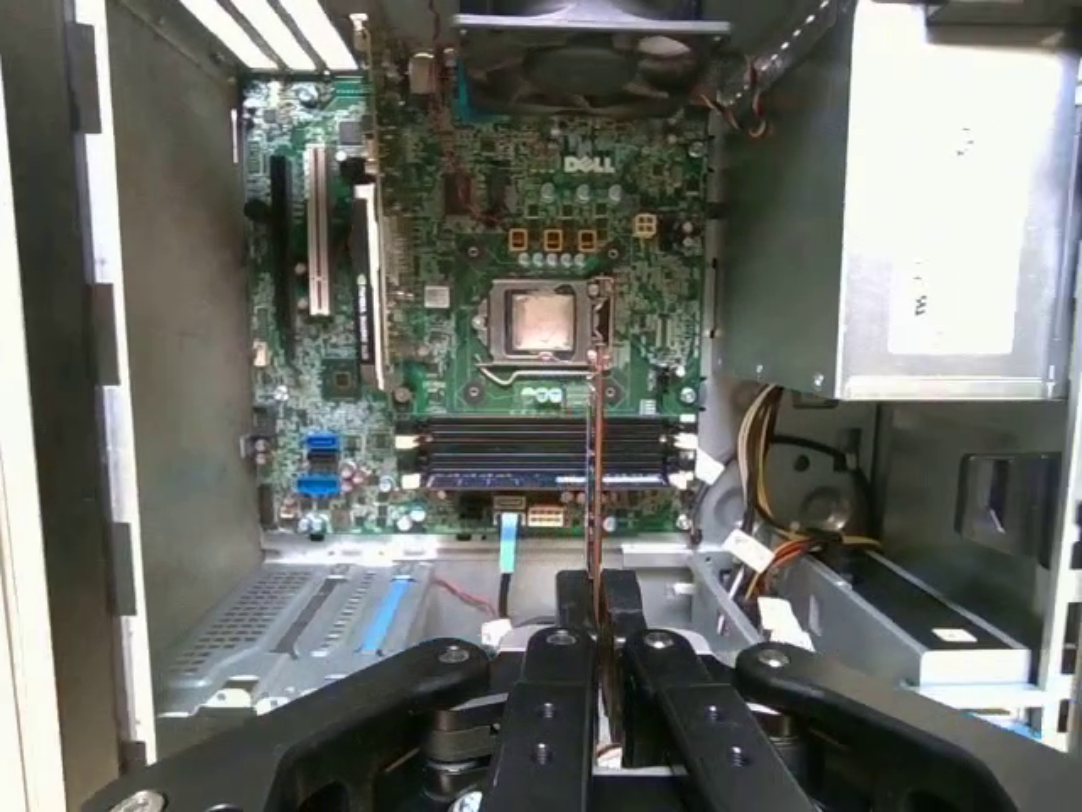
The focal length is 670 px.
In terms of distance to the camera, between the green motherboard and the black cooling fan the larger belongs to the green motherboard.
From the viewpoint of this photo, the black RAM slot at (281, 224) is 347 millimetres away.
